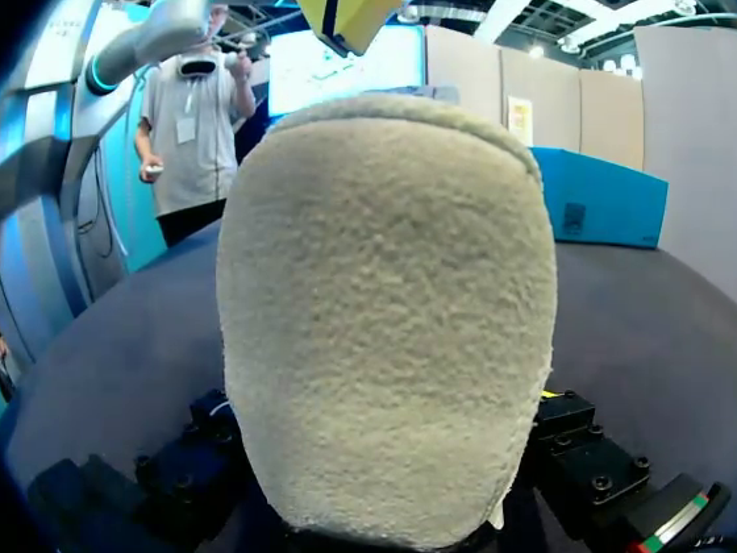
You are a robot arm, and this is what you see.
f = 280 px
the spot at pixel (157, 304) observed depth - 23.1 centimeters
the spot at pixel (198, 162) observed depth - 82.9 centimeters
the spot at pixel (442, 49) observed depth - 143.7 centimeters
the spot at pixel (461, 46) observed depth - 144.2 centimeters
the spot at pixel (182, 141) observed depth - 77.9 centimeters
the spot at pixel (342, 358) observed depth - 4.6 centimeters
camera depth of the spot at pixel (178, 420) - 11.5 centimeters
